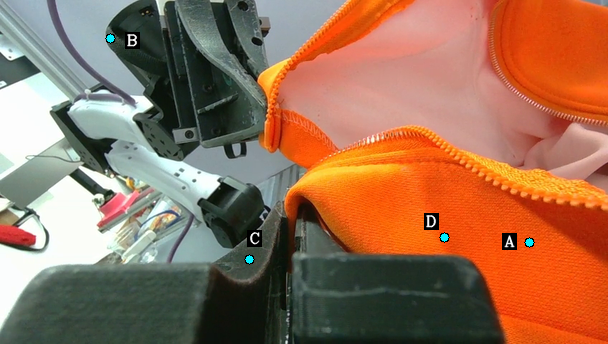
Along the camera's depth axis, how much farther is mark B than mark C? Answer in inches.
7.3 inches

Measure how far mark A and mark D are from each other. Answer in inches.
1.2 inches

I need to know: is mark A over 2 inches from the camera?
Yes

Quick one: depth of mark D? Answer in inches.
4.8 inches

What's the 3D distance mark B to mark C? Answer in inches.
11.1 inches

